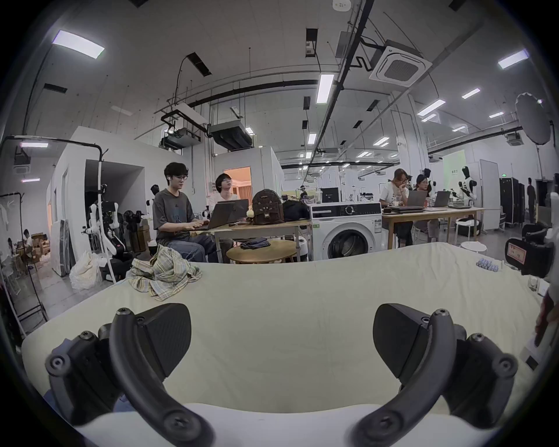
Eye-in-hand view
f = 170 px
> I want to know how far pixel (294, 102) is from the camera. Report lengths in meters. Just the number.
5.371
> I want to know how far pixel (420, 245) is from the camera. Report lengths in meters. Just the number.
0.814
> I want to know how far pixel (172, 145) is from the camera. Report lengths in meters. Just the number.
4.629
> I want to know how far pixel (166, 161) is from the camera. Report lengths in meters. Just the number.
4.358
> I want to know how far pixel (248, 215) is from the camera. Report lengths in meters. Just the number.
1.217
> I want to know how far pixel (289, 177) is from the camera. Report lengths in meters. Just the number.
7.782
